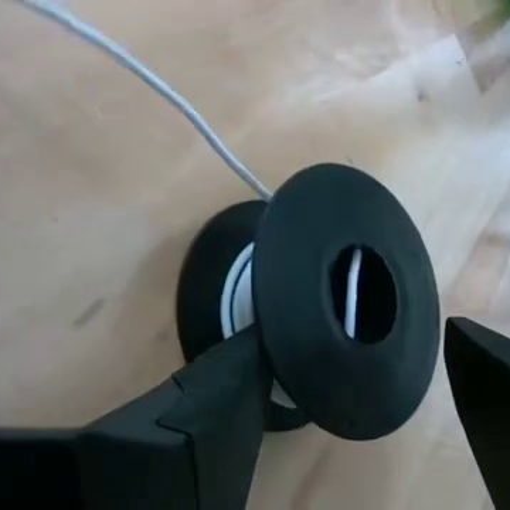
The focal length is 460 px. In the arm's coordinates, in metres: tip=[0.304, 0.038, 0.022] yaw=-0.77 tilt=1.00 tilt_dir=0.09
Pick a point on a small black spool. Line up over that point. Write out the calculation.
Small black spool: at (343, 319)
Spot straight below the gripper: (352, 338)
Gap right in the image ≈ -0.006 m
Gap up in the image ≈ 0.003 m
Image right, in the arm's axes = (cos(yaw), sin(yaw)) = (cos(-0.77), sin(-0.77)) = (0.718, -0.696)
Image up, in the arm's axes = (-sin(yaw), cos(yaw)) = (0.696, 0.718)
Move = gap right × image right + gap up × image up = -0.006 × (0.718, -0.696) + 0.003 × (0.696, 0.718) = (-0.002, 0.006) m
New position = tip + move = (0.304, 0.038) + (-0.002, 0.006) = (0.302, 0.044) m
Distance to move = √((-0.002)² + 0.006²) = 0.006 m
Lined up to begin with (within 0.02 m)? 0.006 < 0.02, so yes
